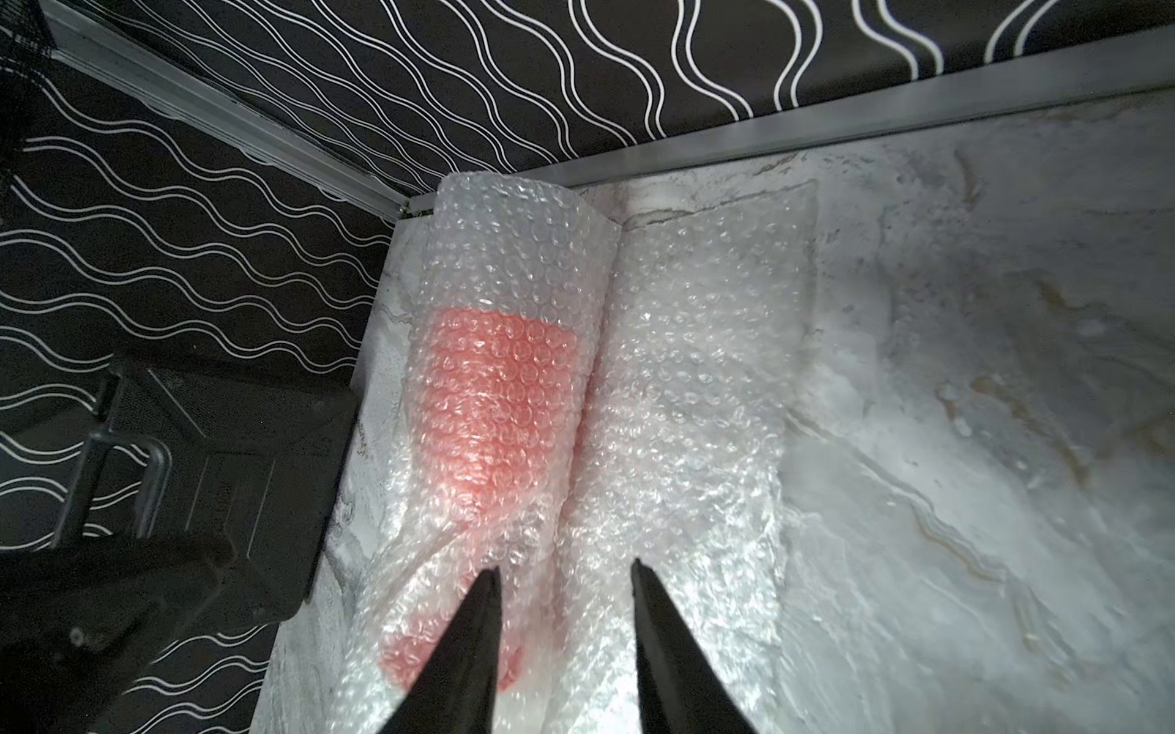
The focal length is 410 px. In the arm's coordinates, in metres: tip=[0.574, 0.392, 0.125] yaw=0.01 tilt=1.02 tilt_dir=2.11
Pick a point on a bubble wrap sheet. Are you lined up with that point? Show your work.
Bubble wrap sheet: pixel (675, 478)
Going straight down, the gripper lands at: (736, 567)
Error right in the image ≈ -0.024 m
Error up in the image ≈ 0.035 m
Image right, in the arm's axes = (cos(yaw), sin(yaw)) = (cos(0.01), sin(0.01)) = (1.000, 0.010)
Image up, in the arm's axes = (-sin(yaw), cos(yaw)) = (-0.010, 1.000)
Move = error right × image right + error up × image up = -0.024 × (1.000, 0.010) + 0.035 × (-0.010, 1.000) = (-0.024, 0.035) m
Goal = tip + move = (0.574, 0.392) + (-0.024, 0.035) = (0.550, 0.427) m
Distance to move = √((-0.024)² + 0.035²) = 0.042 m
Lined up (within 0.02 m)? 0.042 ≥ 0.02, so no
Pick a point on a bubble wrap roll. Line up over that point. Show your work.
Bubble wrap roll: pixel (520, 253)
Going straight down, the gripper lands at: (736, 567)
Error right in the image ≈ -0.061 m
Error up in the image ≈ 0.131 m
Image right, in the arm's axes = (cos(yaw), sin(yaw)) = (cos(0.01), sin(0.01)) = (1.000, 0.010)
Image up, in the arm's axes = (-sin(yaw), cos(yaw)) = (-0.010, 1.000)
Move = error right × image right + error up × image up = -0.061 × (1.000, 0.010) + 0.131 × (-0.010, 1.000) = (-0.062, 0.130) m
Goal = tip + move = (0.574, 0.392) + (-0.062, 0.130) = (0.512, 0.522) m
Distance to move = √((-0.062)² + 0.130²) = 0.144 m
Lined up to begin with (within 0.02 m)? 0.144 ≥ 0.02, so no
